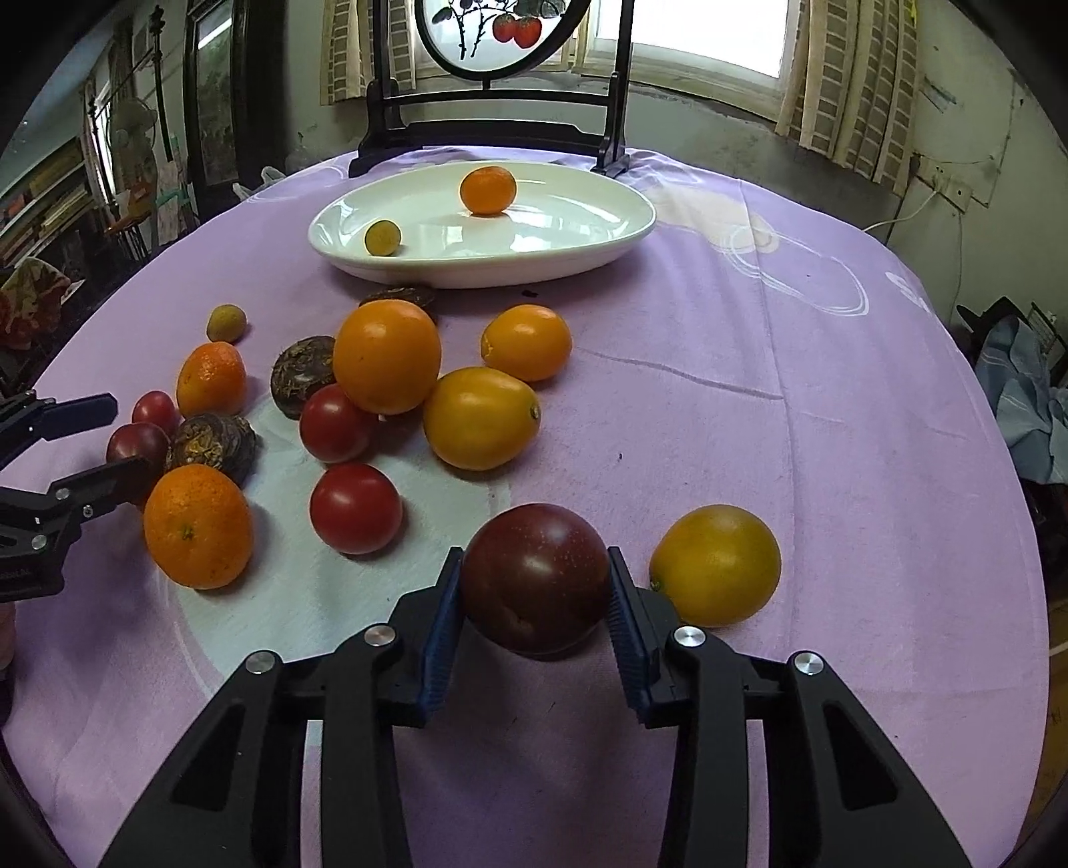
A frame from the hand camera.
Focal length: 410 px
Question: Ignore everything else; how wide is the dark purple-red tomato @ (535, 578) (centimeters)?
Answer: 4.0 cm

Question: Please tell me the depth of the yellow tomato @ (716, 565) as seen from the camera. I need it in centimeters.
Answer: 10.1 cm

